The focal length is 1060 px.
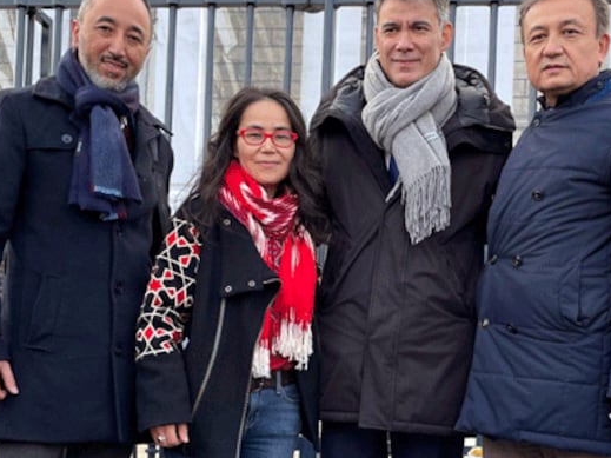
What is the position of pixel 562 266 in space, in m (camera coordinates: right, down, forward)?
(0.64, 0.09, 2.63)

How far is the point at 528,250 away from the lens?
8.84ft

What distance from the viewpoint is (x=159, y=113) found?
55.4 feet

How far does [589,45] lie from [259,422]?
1316 millimetres

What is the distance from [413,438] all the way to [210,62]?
2.24 meters

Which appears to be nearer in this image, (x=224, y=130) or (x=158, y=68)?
(x=224, y=130)

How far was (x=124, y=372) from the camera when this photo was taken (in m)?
2.86

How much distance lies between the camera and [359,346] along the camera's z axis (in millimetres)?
2879

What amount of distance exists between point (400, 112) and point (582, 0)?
1.81 ft

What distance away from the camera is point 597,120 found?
268 cm

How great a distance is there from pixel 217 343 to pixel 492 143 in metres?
0.96

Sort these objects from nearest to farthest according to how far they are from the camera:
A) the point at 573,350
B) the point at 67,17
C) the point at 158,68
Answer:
the point at 573,350 < the point at 67,17 < the point at 158,68

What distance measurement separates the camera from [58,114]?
2920 millimetres

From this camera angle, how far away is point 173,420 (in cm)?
273

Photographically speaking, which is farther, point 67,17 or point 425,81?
point 67,17

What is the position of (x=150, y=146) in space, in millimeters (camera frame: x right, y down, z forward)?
(-449, -238, 3068)

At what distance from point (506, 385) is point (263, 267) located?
69 centimetres

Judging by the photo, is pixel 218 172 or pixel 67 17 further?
pixel 67 17

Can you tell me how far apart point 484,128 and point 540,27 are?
352mm

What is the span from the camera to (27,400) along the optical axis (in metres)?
2.80

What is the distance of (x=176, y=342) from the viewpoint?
9.17 feet

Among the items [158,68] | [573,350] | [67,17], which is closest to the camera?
[573,350]

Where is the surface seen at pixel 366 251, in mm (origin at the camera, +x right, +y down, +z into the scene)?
(169, 61, 2918)
